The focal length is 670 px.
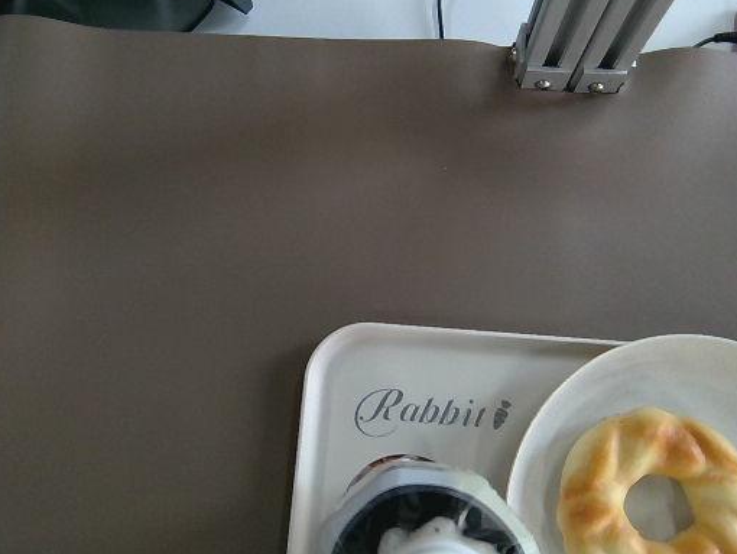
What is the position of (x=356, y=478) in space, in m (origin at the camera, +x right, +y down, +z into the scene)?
(-0.007, 0.112, 0.368)

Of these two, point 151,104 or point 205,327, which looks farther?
point 151,104

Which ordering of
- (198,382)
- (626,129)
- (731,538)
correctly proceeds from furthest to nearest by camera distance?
1. (626,129)
2. (198,382)
3. (731,538)

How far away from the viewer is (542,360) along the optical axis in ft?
1.245

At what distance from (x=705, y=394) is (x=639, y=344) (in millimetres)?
53

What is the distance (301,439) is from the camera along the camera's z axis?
1.193 ft

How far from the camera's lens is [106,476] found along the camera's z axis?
374mm

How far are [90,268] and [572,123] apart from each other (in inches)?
12.06

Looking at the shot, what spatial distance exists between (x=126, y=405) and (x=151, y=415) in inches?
0.62

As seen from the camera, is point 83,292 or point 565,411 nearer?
point 565,411

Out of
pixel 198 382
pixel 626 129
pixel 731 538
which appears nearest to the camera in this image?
pixel 731 538

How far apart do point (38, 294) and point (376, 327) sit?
0.203 m

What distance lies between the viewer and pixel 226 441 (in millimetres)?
377

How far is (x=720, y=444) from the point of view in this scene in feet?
1.113

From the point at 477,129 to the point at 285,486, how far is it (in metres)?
0.241

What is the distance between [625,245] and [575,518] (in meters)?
0.161

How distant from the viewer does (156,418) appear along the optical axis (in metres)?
0.381

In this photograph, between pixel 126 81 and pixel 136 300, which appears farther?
pixel 126 81

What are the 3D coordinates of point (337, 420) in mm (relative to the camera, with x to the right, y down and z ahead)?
(-18, 81, 376)

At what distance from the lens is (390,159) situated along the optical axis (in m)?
0.413

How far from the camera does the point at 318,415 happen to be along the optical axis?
0.375 m

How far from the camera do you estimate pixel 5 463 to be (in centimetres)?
37.7

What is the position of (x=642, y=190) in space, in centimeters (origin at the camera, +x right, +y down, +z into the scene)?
(16.5, -5.2, 40.3)
